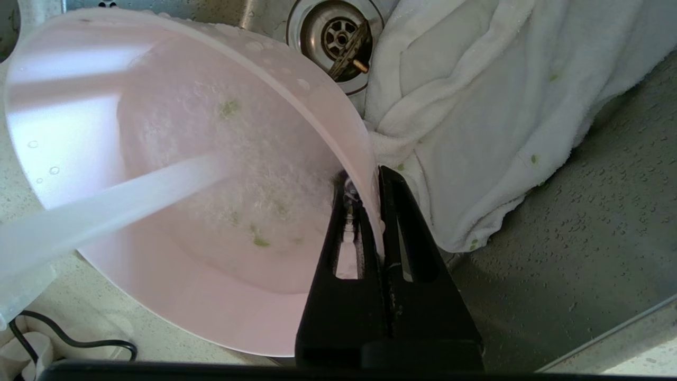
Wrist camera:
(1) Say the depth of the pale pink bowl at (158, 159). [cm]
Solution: roughly 17.3 cm
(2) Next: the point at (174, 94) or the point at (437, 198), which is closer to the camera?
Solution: the point at (174, 94)
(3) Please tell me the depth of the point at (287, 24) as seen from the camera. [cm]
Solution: roughly 35.8 cm
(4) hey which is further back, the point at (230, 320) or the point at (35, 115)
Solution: the point at (230, 320)
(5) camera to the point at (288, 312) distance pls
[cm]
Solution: roughly 18.4 cm
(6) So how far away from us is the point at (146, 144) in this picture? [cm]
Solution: roughly 16.9 cm
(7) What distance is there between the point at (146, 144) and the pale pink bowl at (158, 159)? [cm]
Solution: roughly 0.9 cm
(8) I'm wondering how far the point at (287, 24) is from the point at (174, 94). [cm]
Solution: roughly 24.3 cm
